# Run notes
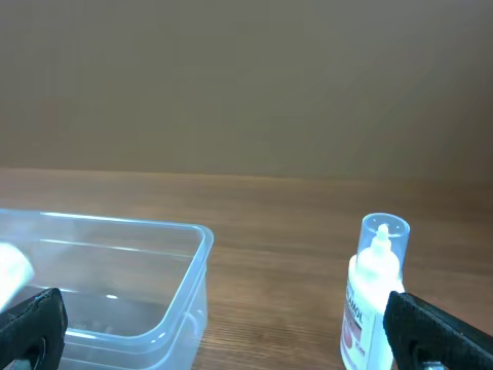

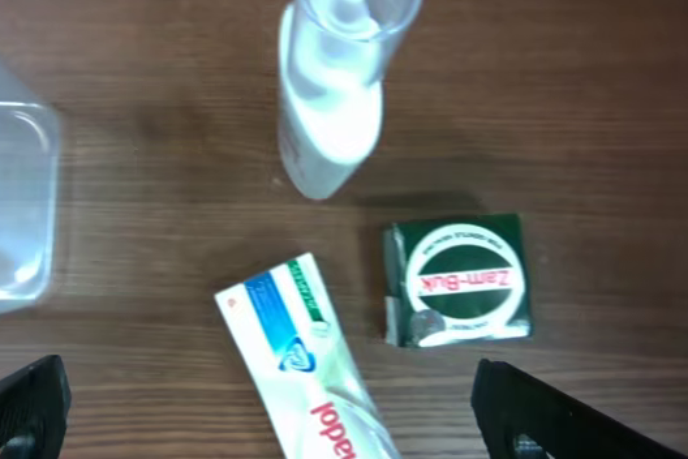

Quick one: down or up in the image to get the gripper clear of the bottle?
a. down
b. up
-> a. down
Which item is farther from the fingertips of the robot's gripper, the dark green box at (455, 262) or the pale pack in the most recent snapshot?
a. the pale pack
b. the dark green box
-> b. the dark green box
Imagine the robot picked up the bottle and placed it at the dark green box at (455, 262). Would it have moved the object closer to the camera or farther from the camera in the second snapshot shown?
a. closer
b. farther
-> b. farther
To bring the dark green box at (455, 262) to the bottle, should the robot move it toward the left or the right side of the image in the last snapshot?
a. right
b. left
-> b. left
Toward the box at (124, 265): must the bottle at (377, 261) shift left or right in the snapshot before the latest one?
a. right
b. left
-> b. left
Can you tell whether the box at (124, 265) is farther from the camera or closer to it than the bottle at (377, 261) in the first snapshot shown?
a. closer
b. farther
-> b. farther
